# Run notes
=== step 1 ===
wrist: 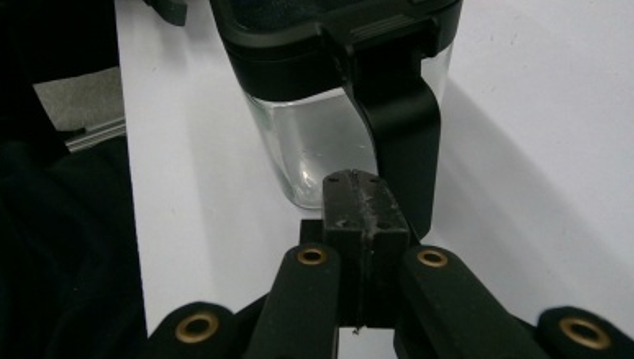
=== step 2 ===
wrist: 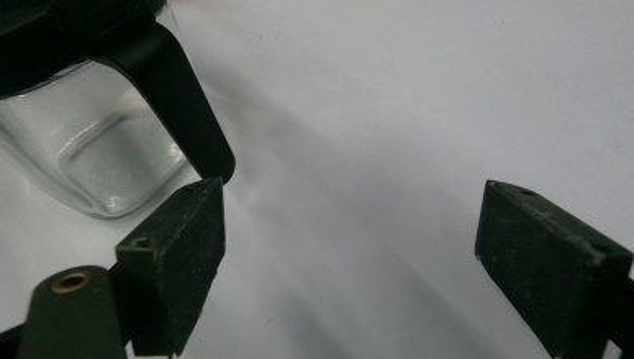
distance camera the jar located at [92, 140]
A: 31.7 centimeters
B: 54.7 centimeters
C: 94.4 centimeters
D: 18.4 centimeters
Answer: D
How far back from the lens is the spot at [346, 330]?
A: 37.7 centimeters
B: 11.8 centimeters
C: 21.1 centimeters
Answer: B
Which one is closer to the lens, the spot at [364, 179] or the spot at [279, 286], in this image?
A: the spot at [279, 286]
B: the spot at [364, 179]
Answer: A
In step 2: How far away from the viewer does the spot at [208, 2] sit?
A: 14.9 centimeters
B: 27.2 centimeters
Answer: B
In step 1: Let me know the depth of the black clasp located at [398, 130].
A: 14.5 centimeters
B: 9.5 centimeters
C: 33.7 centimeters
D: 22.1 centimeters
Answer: B
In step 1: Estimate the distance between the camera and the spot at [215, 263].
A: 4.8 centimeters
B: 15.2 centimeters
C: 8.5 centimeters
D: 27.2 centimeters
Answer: B
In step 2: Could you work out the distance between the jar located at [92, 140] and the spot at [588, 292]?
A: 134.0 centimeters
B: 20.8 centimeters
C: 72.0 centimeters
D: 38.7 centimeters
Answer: B
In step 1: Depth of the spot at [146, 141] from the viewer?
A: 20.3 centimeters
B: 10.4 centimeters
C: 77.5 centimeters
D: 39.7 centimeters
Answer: A
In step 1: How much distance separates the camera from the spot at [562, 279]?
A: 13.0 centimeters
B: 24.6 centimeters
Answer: A
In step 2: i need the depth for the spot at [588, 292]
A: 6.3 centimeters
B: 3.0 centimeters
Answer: A
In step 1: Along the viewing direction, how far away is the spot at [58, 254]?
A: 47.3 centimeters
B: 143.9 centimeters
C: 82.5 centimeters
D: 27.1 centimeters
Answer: D
